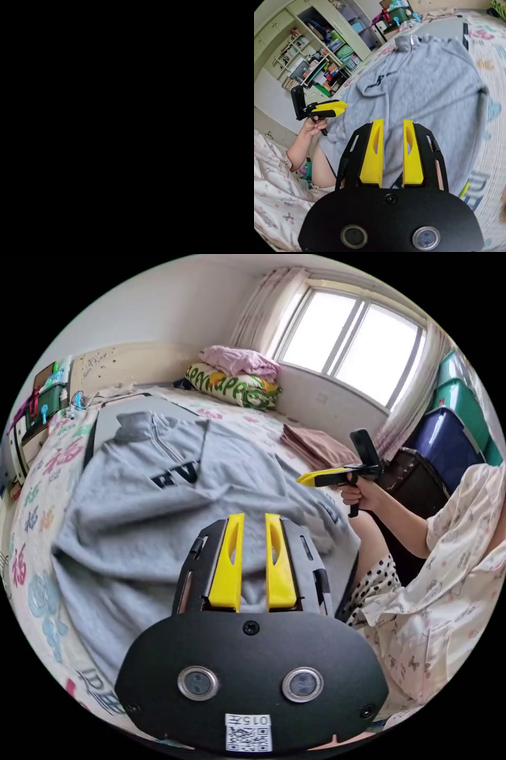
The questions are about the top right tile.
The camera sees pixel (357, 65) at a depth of 235.2 cm.
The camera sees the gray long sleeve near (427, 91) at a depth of 24.2 cm.
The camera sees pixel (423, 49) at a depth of 36.5 cm.
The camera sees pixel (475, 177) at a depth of 11.3 cm.
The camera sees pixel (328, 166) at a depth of 47.1 cm.
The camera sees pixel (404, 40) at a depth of 39.6 cm.
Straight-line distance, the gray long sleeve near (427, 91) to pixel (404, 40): 39.0 cm.
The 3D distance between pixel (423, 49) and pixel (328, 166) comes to 75.8 cm.
